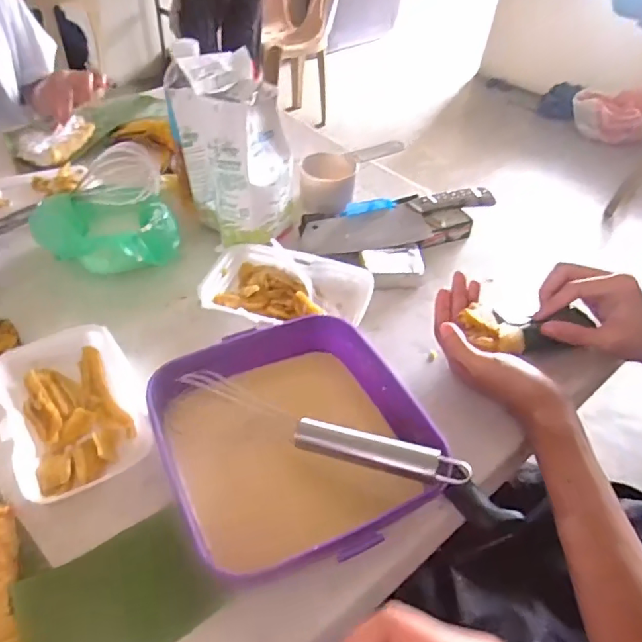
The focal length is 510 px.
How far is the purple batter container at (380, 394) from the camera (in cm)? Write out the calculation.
Edges: (180, 508), (426, 412)
Real size ≈ 23.0 cm
Apparent size = √((426 − 180)² + (508 − 412)²) = 264 px
Distance from the camera = focal length × real size / apparent size = 510 × 23.0 / 264 = 44.4 cm
